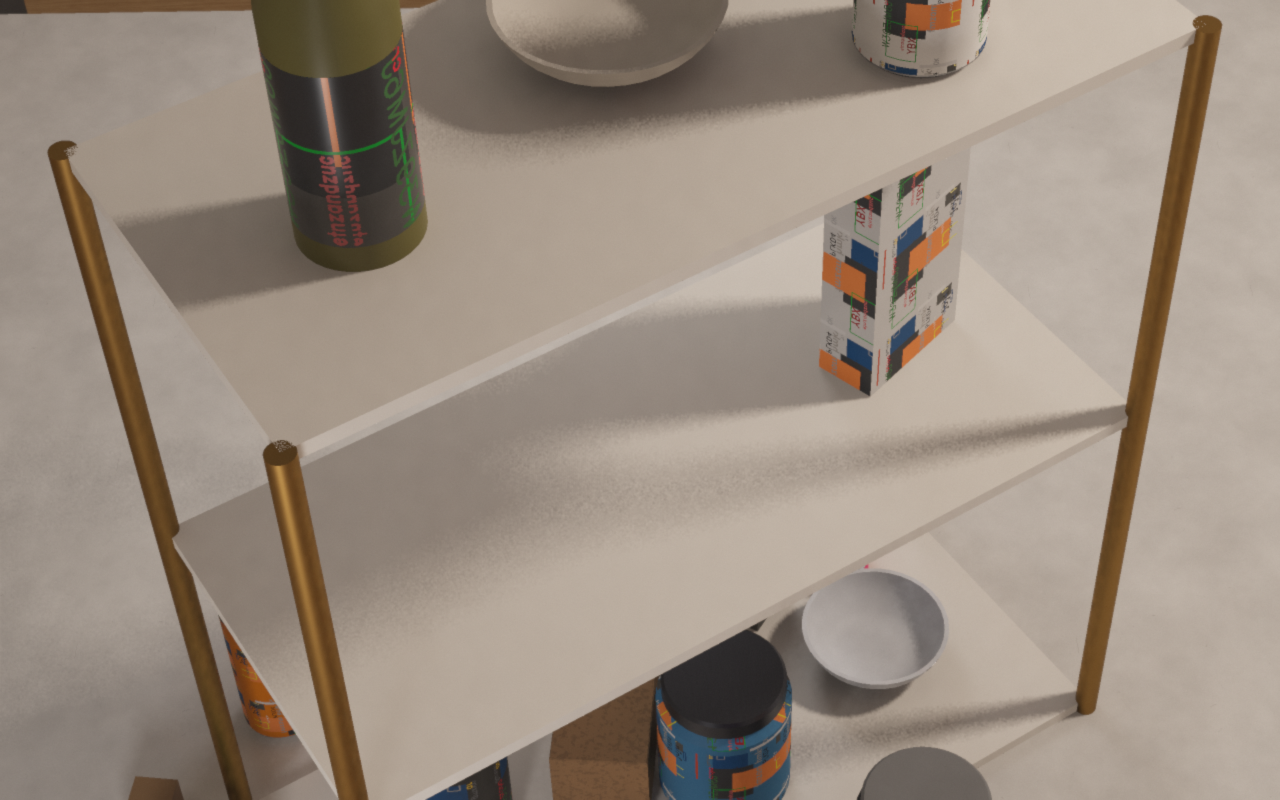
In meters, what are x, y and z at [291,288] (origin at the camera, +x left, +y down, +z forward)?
(0.156, -0.050, 1.060)

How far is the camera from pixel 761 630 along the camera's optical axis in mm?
1625

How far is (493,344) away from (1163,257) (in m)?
0.426

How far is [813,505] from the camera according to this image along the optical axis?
52.43 inches

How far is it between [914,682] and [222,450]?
21.58 inches

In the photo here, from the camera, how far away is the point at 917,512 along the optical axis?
4.350ft

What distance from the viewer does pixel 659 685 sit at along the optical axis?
148.1 centimetres

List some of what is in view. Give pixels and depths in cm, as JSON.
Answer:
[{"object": "box", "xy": [892, 273], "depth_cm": 132.9}]

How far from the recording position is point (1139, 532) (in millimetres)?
1685

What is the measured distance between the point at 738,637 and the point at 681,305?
21.3 cm

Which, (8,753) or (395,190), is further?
(8,753)

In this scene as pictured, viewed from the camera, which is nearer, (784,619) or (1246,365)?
(784,619)

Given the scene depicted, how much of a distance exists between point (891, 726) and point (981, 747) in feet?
0.198

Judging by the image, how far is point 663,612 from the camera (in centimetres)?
128.3

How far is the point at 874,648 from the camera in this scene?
1.607 metres

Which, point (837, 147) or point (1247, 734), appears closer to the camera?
point (837, 147)

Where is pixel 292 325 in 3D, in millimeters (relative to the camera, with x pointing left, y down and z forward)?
(153, -33, 1043)

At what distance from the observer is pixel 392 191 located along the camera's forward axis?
1041 mm
